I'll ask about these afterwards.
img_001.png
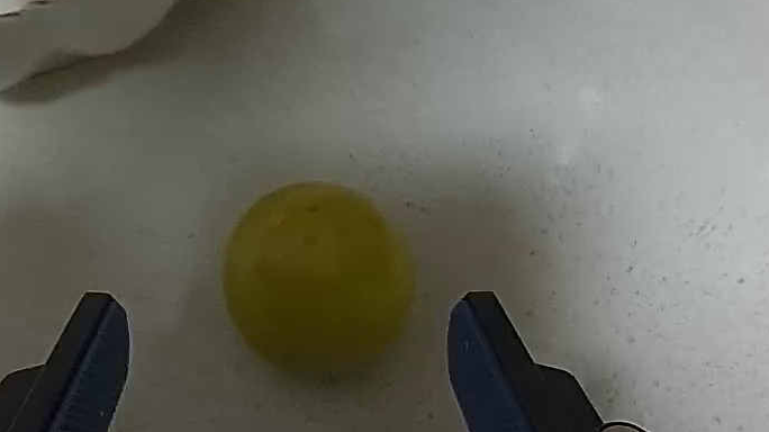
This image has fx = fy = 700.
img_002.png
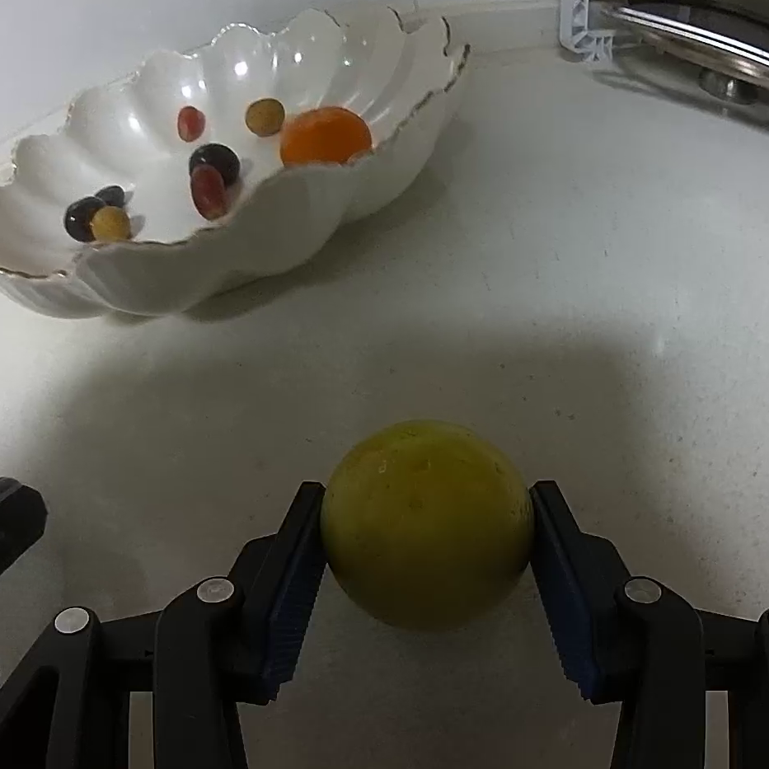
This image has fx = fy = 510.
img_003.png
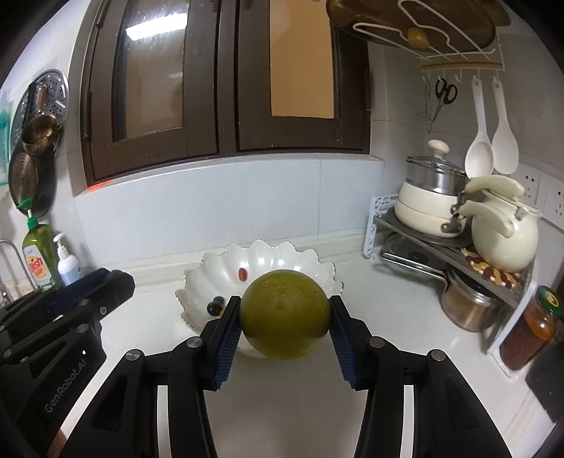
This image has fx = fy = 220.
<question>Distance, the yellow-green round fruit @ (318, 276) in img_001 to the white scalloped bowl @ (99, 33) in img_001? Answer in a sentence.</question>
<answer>Measured point to point, the yellow-green round fruit @ (318, 276) in img_001 and the white scalloped bowl @ (99, 33) in img_001 are 4.6in apart.</answer>
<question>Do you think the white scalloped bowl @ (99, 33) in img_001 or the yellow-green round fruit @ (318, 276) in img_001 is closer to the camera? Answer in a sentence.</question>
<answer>Looking at the white scalloped bowl @ (99, 33) in img_001 and the yellow-green round fruit @ (318, 276) in img_001, the camera sits closer to the yellow-green round fruit.</answer>
